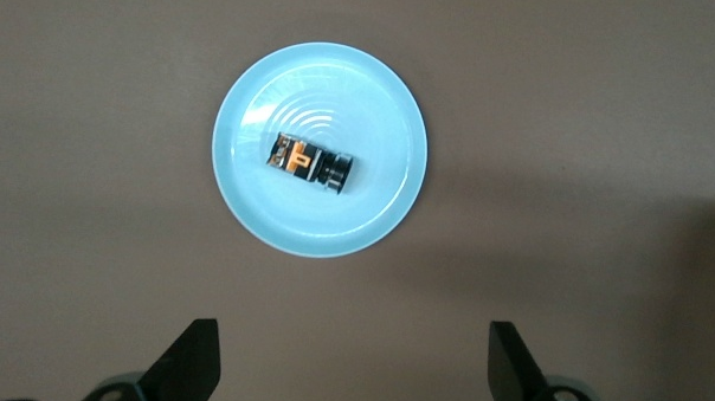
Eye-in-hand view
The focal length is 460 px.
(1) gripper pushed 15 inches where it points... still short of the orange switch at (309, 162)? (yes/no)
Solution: No
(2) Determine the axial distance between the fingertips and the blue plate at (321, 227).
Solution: 9.8 inches
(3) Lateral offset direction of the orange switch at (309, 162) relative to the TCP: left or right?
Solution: Left
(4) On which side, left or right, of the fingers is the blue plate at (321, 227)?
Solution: Left
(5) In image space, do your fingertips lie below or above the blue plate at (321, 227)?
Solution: Below
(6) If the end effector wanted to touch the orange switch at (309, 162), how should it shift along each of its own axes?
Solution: Left by 2.0 inches, up by 2.0 inches, forward by 8.5 inches
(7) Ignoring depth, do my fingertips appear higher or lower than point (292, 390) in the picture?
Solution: Higher
